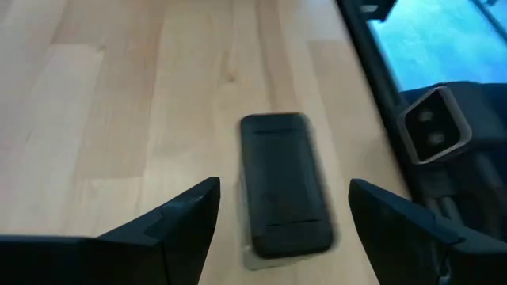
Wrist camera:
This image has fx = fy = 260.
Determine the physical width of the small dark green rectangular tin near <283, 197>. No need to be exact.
Something like 3 centimetres.
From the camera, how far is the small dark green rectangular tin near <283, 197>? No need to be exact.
I'd say 10 centimetres.
